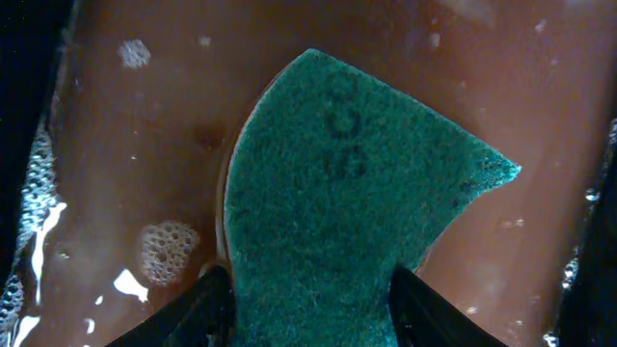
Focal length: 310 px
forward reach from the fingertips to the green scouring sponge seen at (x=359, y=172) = 0.9 cm
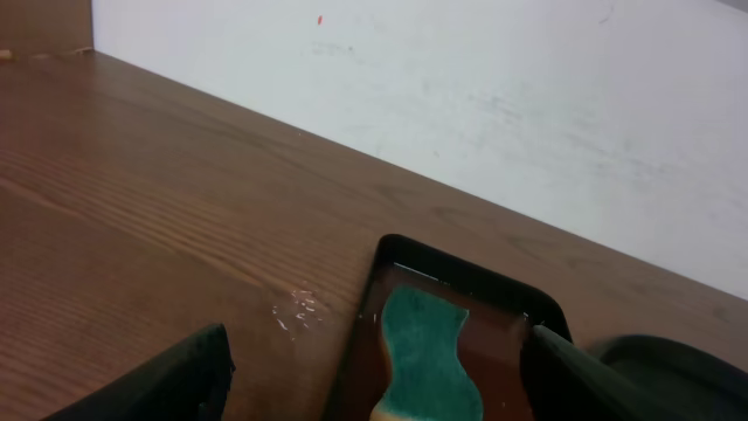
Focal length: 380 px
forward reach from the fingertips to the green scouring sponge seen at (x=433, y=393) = 10.4 cm
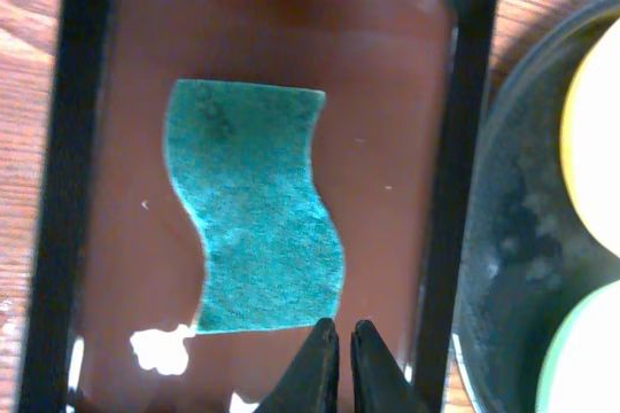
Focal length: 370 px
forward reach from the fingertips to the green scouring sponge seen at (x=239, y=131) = 11.8 cm
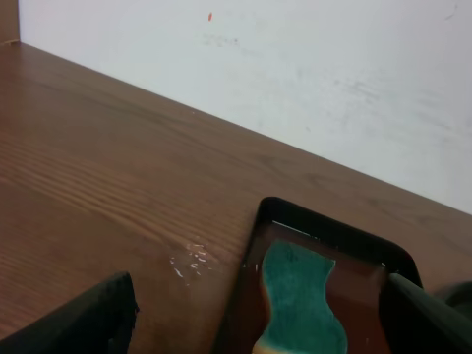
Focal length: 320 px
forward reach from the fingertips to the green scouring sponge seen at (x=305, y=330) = 10.4 cm
